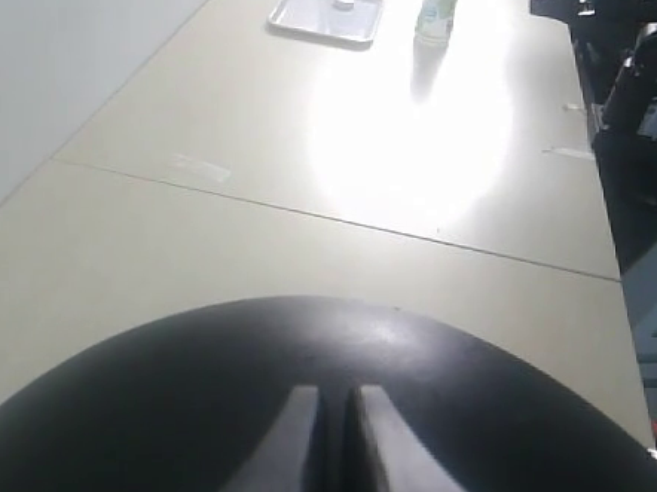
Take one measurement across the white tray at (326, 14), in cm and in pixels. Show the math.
Real span ≈ 17.7 cm
Opposite edges: (277, 5), (377, 25)
Span in the image = √((377 - 277)² + (25 - 5)²) = 102 px
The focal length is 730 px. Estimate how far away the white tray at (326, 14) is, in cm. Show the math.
Distance from the camera = focal length · real span / span in the image = 730 · 17.7 / 102 = 126.7 cm
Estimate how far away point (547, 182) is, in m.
0.921
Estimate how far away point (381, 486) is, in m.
0.085
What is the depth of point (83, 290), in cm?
70.0
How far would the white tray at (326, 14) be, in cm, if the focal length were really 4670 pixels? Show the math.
Distance from the camera = focal length · real span / span in the image = 4670 · 17.7 / 102 = 810.4 cm
